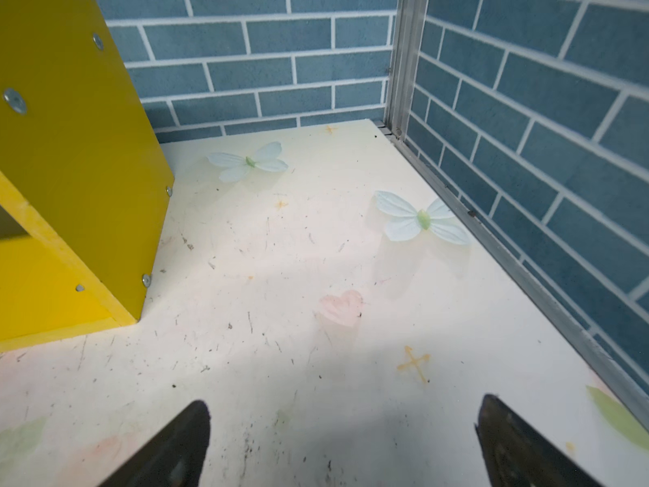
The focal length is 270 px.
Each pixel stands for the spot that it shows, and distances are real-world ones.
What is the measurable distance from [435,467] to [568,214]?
24.7 cm

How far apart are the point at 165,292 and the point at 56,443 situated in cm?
10.4

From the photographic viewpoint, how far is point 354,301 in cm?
22.5

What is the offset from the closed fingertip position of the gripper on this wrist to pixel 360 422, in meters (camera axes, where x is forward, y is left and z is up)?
(0.070, -0.018, -0.049)

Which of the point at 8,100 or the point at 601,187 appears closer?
the point at 8,100

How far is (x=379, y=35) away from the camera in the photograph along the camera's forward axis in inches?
17.42

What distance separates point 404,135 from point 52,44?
48.3 centimetres

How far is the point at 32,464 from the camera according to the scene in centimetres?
15.6

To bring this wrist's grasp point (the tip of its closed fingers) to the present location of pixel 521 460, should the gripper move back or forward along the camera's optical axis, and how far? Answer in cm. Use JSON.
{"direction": "back", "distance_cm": 2.6}

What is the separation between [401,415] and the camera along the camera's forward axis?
0.544 ft

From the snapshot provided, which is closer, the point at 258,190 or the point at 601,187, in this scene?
the point at 601,187

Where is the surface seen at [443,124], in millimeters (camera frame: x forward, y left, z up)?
(419, -183, 169)

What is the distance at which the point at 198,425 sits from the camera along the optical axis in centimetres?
8.8

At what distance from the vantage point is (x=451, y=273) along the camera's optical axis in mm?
244

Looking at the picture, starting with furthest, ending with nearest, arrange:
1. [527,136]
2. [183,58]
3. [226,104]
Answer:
[226,104]
[183,58]
[527,136]

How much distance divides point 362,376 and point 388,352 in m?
0.026

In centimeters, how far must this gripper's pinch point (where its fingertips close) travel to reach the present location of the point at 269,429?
9.5

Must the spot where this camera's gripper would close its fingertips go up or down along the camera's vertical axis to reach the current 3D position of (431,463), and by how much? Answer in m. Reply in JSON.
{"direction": "down", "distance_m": 0.062}

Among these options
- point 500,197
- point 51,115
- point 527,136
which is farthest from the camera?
point 500,197

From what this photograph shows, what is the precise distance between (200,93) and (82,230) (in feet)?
1.056

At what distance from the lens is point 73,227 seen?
17.0cm

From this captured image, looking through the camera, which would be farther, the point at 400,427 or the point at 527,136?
the point at 527,136

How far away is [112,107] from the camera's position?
0.797ft

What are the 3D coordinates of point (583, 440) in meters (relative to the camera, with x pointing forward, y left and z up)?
(0.153, -0.154, -0.110)

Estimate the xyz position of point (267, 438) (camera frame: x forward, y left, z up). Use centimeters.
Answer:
(16.0, 3.4, -10.8)

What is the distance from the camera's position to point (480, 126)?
1.131 ft

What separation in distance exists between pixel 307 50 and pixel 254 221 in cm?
28.8
